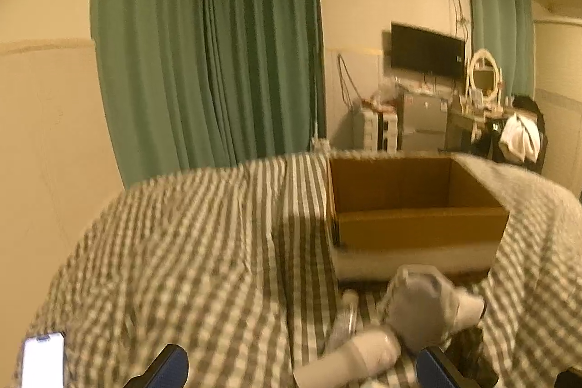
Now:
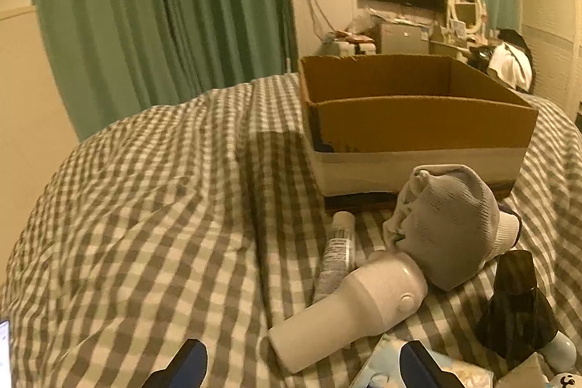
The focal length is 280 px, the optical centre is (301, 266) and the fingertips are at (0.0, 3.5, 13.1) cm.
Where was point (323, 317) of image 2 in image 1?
[329, 365]
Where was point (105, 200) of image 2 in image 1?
[170, 258]
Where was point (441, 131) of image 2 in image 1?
[427, 237]
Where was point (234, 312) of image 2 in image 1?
[273, 357]
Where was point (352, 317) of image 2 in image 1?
[348, 366]
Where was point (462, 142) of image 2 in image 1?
[445, 241]
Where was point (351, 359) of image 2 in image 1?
out of view
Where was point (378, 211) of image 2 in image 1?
[377, 292]
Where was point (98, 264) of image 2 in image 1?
[174, 310]
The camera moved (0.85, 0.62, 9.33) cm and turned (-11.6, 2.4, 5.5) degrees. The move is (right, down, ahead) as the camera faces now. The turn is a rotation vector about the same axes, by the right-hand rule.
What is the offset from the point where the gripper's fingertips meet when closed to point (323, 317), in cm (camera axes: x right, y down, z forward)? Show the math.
Same point in image 1: (329, 365)
Lens distortion: too large to triangulate
Depth ≈ 16.3 cm
Right of the camera = (x - centre x) * depth / focal length = (323 - 301) * 16.3 / 280 = 1.3 cm
Down from the camera = (y - centre y) * depth / focal length = (317 - 266) * 16.3 / 280 = 3.0 cm
Offset = (right, down, depth) - fingertips = (1.3, 3.0, 16.3) - (0.0, 3.5, 13.1) = (1.3, -0.5, 3.2) cm
If I closed now, would that point be between the fingertips? no
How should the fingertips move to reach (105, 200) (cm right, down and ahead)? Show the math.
Same point in image 1: (170, 258)
Lens distortion: too large to triangulate
Depth ≈ 22.0 cm
Right of the camera ≈ -19.3 cm
Down from the camera ≈ -6.5 cm
Offset = (right, down, depth) - fingertips = (-19.3, -6.5, 22.0) - (0.0, 3.5, 13.1) = (-19.3, -10.0, 8.9) cm
If I closed now, would that point be between the fingertips? no
